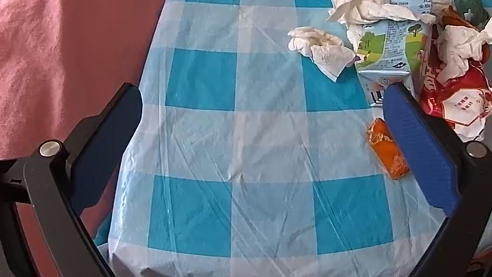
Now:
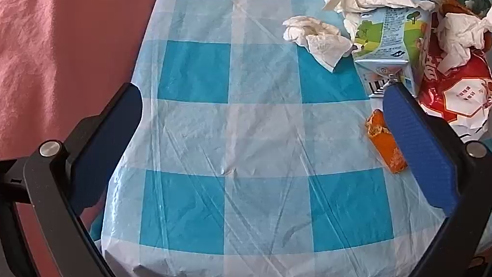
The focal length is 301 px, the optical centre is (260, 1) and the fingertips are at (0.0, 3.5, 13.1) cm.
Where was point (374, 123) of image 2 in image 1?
[375, 131]
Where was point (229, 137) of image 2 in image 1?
[235, 143]
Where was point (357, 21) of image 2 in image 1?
[360, 32]
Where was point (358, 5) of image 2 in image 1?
[362, 17]
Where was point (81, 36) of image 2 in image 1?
[89, 42]
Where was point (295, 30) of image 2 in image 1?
[300, 41]
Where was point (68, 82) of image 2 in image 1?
[76, 88]
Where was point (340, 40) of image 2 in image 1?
[344, 50]
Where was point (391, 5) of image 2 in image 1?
[393, 18]
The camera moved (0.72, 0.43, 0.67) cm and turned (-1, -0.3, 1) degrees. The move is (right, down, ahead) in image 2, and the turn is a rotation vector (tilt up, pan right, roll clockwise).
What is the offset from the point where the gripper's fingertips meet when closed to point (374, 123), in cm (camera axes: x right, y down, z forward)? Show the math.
Match in image 1: (375, 131)
Lens distortion: too large to triangulate
Depth ≈ 18.9 cm
Right of the camera ≈ 8.0 cm
Down from the camera ≈ 8.6 cm
Offset = (right, down, depth) - fingertips = (8.0, 8.6, 18.9) - (0.0, 3.5, 13.1) = (8.0, 5.1, 5.8) cm
Between the fingers? no
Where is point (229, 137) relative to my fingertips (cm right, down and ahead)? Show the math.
Match in image 1: (235, 143)
Lens distortion: too large to triangulate
Depth ≈ 19.5 cm
Right of the camera ≈ -2.2 cm
Down from the camera ≈ 9.5 cm
Offset = (right, down, depth) - fingertips = (-2.2, 9.5, 19.5) - (0.0, 3.5, 13.1) = (-2.2, 6.0, 6.4) cm
Between the fingers? no
